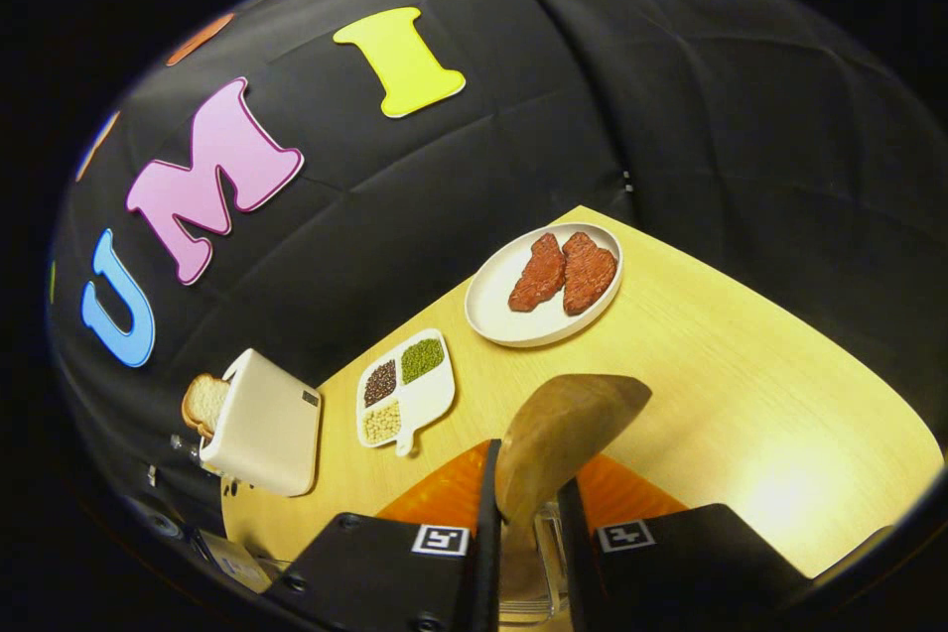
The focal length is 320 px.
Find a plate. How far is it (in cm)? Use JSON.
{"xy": [548, 317], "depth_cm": 34.1}
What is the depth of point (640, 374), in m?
0.242
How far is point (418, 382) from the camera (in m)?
0.343
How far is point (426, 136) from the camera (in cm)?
48.6
